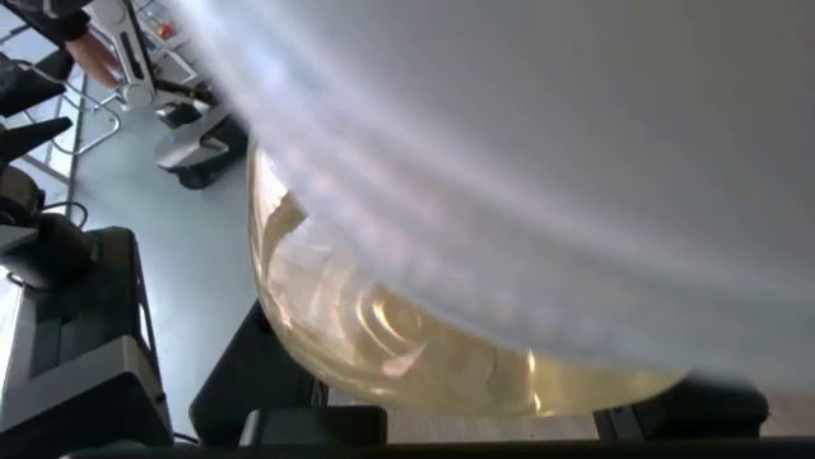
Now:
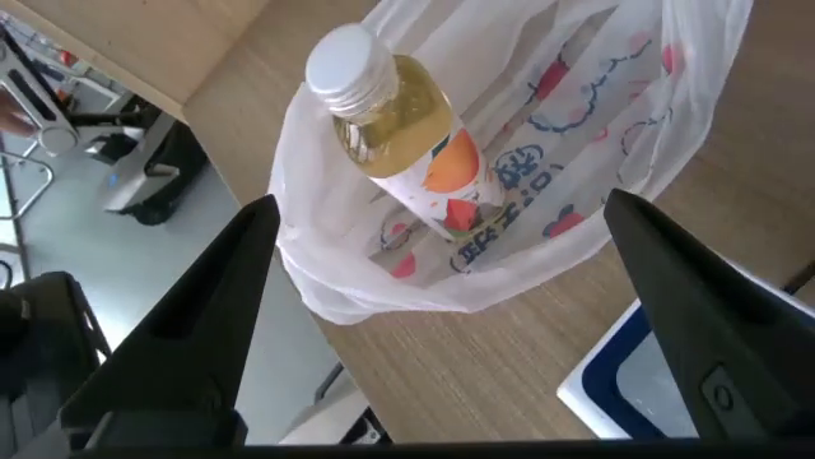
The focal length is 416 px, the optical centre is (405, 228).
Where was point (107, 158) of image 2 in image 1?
[171, 122]
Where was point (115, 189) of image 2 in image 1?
[169, 149]
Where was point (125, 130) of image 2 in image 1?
[194, 103]
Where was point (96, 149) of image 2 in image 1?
[164, 112]
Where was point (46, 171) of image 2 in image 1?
[115, 121]
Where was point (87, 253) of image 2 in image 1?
[127, 199]
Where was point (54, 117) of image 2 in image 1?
[142, 76]
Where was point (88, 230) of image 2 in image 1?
[134, 179]
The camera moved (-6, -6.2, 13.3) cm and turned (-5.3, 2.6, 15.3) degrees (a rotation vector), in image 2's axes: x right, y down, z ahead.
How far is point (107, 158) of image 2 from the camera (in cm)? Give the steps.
Match in image 1: (171, 122)
Lens distortion: small
Without the rotation = (171, 122) rotated by (5.3, -2.6, -15.3) degrees = (114, 149)
Parallax in y = 149 − 158 = -9 px, too small to triangulate
Estimated depth ≈ 180.9 cm
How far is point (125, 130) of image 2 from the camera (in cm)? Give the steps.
Match in image 1: (194, 103)
Lens distortion: small
Without the rotation = (194, 103) rotated by (5.3, -2.6, -15.3) degrees = (131, 123)
Parallax in y = 123 − 130 = -7 px, too small to triangulate
Estimated depth ≈ 170.9 cm
